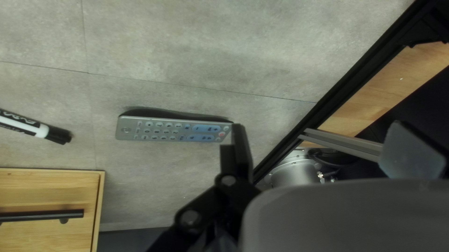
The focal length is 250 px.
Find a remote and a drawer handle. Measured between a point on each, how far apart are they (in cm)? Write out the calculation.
Remote: pixel (145, 124), depth ~ 30.4 cm
Drawer handle: pixel (63, 214), depth ~ 34.7 cm
Offset across the image ~ 17.7 cm
Depth offset = 34.7 - 30.4 = 4.3 cm
Straight-line distance = sqrt(offset across the image**2 + depth offset**2) = sqrt(17.7**2 + 4.3**2) = 18.2 cm
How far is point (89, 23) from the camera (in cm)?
21.8
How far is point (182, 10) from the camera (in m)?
0.221
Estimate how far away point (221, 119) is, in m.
0.362
